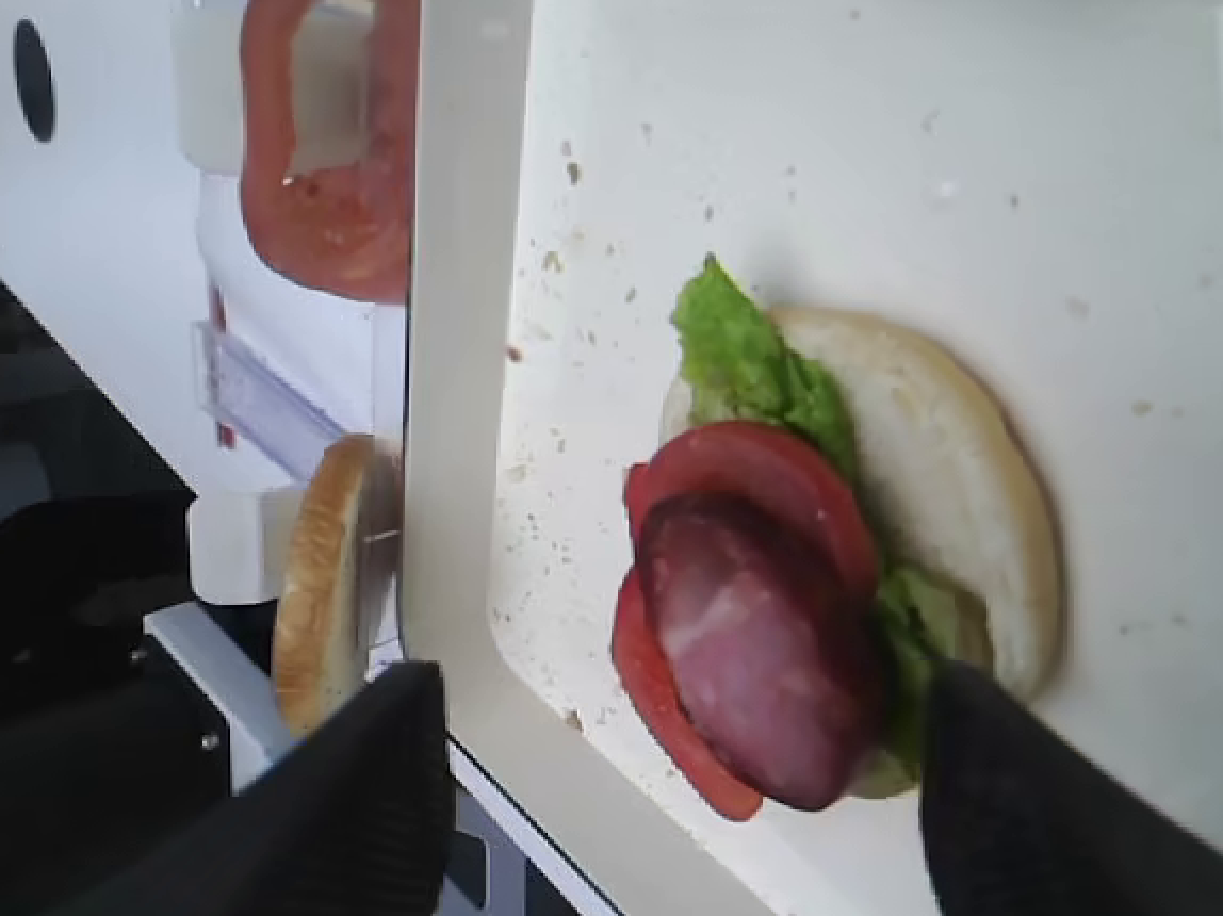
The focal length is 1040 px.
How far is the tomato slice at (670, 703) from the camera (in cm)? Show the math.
True size ≈ 4.9 cm
Opposite edges: (617, 609), (737, 820)
Apparent size = √((737 − 617)² + (820 − 609)²) = 243 px
Distance from the camera = focal length × true size / apparent size = 1040 × 4.9 / 243 = 21.0 cm
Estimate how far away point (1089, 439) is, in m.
0.166
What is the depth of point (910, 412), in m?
0.172
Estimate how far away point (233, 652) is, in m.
0.462
